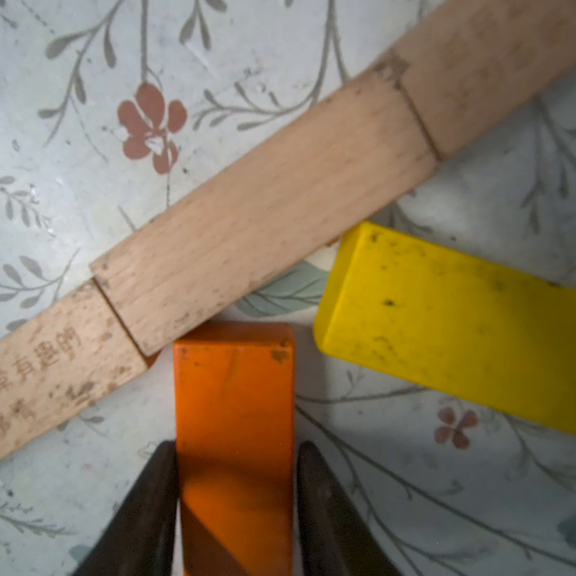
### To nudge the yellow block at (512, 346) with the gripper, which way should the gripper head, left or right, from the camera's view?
Right.

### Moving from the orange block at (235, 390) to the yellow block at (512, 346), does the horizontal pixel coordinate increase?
Yes.

